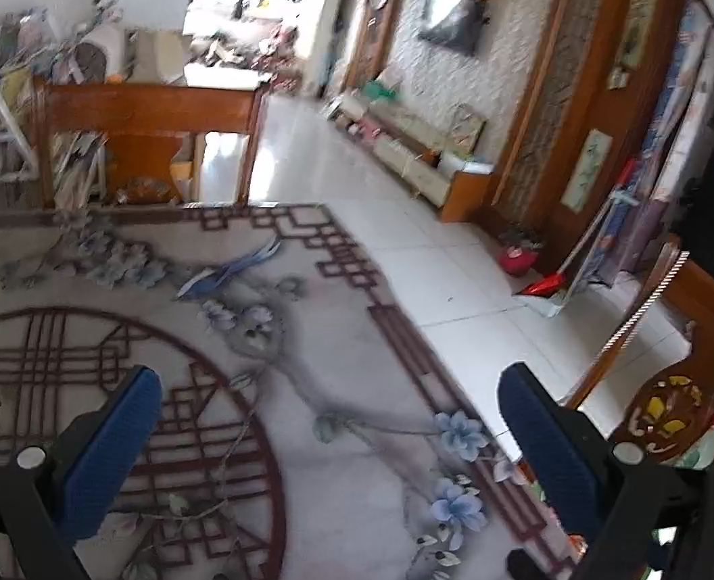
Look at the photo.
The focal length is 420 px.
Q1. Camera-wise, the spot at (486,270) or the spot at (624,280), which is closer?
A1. spot at (486,270)

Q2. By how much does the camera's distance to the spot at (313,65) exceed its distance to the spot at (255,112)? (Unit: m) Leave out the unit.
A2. 3.85

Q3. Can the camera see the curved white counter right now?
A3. nope

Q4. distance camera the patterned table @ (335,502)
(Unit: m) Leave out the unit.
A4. 0.33

